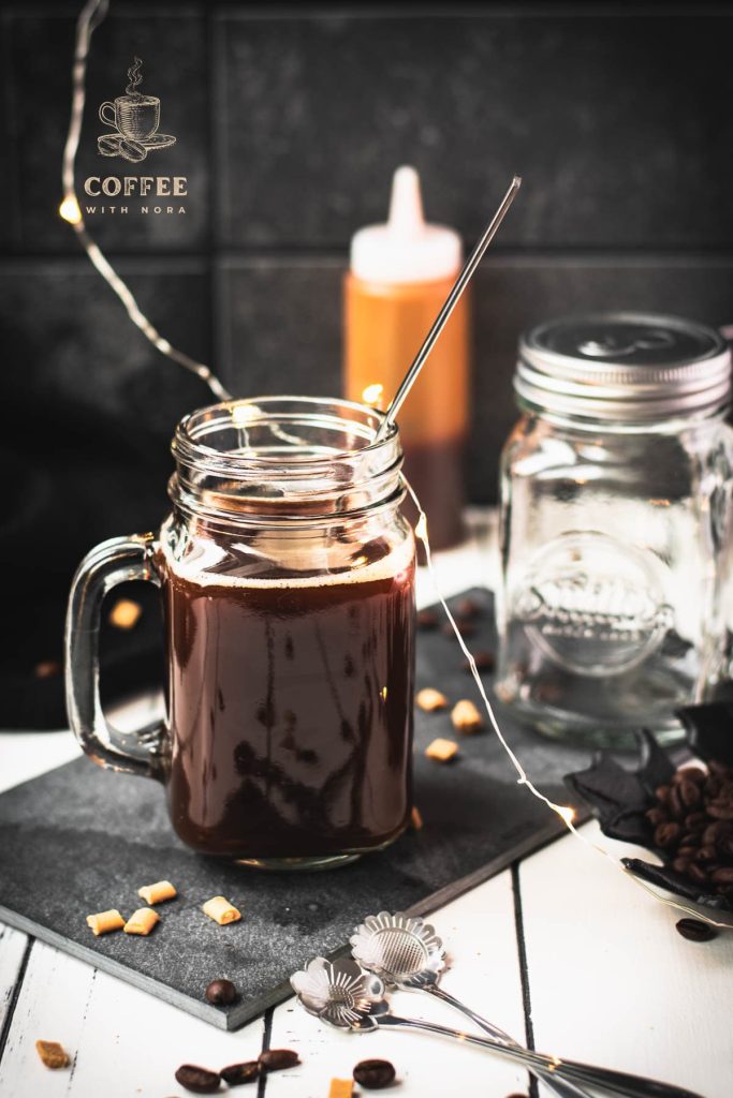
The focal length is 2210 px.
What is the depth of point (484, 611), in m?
0.842
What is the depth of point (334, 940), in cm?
62.2
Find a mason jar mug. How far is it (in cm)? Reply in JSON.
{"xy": [270, 635], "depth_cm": 61.8}
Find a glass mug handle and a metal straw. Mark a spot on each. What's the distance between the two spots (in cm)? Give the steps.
Glass mug handle: pixel (87, 656), depth ~ 66.1 cm
Metal straw: pixel (448, 308), depth ~ 62.1 cm
Gap in the image plane ~ 14.6 cm
Depth gap = 66.1 - 62.1 = 4.0 cm
Distance = sqrt(gap in the image plane**2 + depth gap**2) = sqrt(14.6**2 + 4.0**2) = 15.1 cm
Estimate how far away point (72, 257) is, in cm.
94.1
